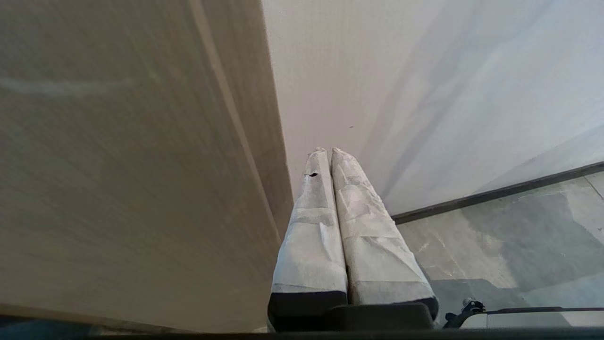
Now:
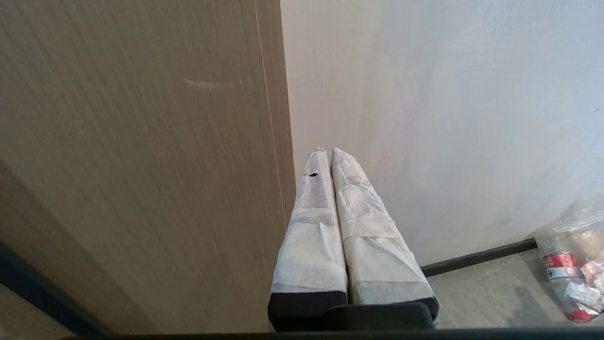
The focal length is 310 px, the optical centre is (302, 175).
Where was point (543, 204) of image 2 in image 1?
[576, 143]
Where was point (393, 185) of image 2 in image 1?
[411, 136]
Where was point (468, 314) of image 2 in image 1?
[470, 254]
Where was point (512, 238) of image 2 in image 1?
[529, 176]
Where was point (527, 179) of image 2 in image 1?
[571, 120]
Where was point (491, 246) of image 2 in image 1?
[505, 184]
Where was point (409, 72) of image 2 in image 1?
out of view
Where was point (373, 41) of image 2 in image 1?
out of view
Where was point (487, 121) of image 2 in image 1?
[551, 55]
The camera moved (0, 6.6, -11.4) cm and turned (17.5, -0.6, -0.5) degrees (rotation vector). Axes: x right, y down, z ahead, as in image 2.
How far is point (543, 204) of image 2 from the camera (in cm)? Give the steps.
Match in image 1: (576, 143)
Lens distortion: small
Corrected for the turn = (576, 143) rotated by (-17.5, 0.6, 0.5) degrees = (586, 241)
Shift in x = 586 - 543 = 43 px
Pixels from centre = 586 - 302 = 284 px
Depth = (focal length * move right - pixels from centre * move ahead) / shift = (310 * 0 - 284 * (-11.4)) / 43 = (0 - (-3237.6)) / 43 = 3237.6 / 43 = 75.3 cm
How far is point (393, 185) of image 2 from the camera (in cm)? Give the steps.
Match in image 1: (411, 136)
Lens distortion: small
Corrected for the turn = (411, 136) rotated by (-17.5, 0.6, 0.5) degrees = (416, 233)
Shift in y = 233 - 185 = 48 px
Pixels from centre = 233 - 175 = 58 px
Depth = (focal length * move down - pixels from centre * move ahead) / shift = (310 * 6.6 - 58 * (-11.4)) / 48 = (2046 - (-661.2)) / 48 = 2707.2 / 48 = 56.4 cm
